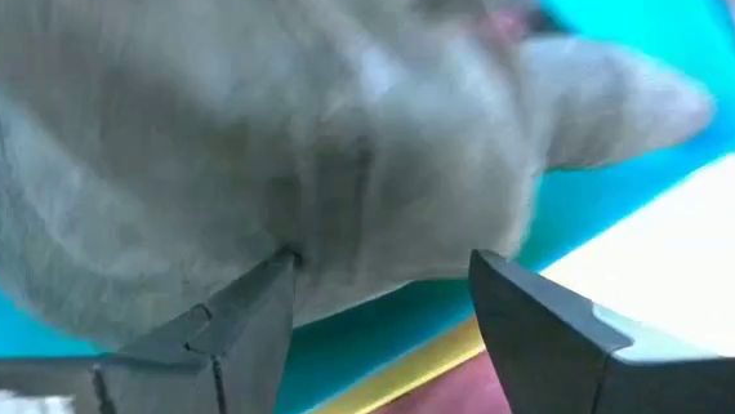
Depth of the point at column 685, row 34 from the viewer? A rough figure will do.

0.11 m

What's the range from the camera to the grey hat at column 328, row 124? A rough figure will do.

0.09 m

dist the point at column 197, row 12 to the grey hat at column 328, row 124? A rough figure will do.

0.03 m

